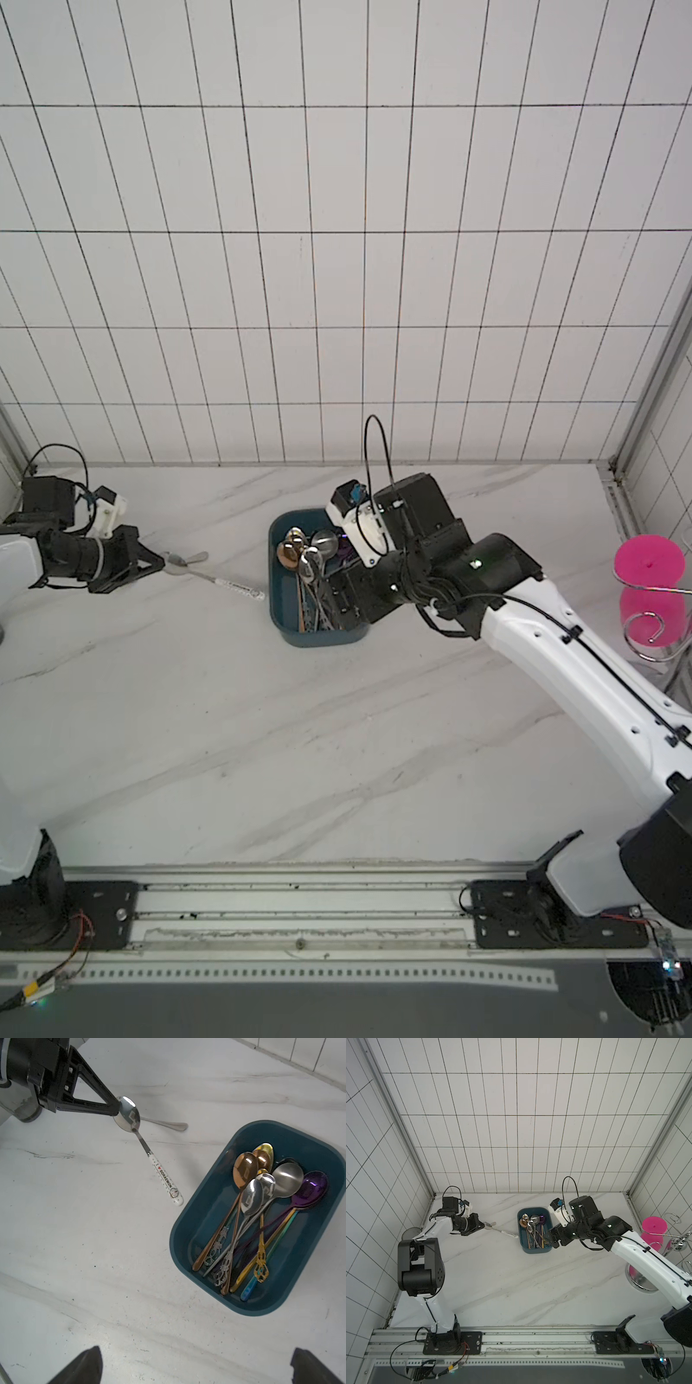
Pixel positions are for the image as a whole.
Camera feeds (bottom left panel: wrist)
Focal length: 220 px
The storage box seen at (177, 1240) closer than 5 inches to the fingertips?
no
